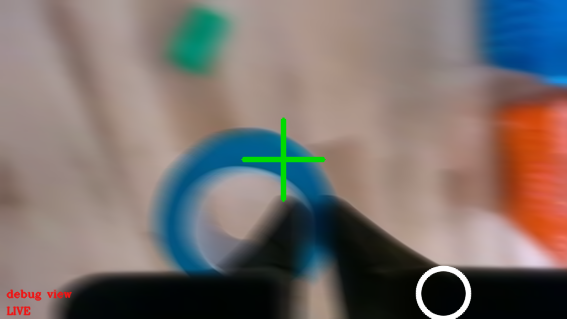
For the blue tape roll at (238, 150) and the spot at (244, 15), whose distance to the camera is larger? the spot at (244, 15)
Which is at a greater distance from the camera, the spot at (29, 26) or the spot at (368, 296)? the spot at (29, 26)
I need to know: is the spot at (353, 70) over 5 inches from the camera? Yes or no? yes
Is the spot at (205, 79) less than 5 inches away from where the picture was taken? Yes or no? no
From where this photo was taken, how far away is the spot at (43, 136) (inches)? around 6.6 inches
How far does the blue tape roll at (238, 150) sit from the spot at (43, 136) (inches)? around 5.8 inches
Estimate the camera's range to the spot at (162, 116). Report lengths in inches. around 6.9 inches
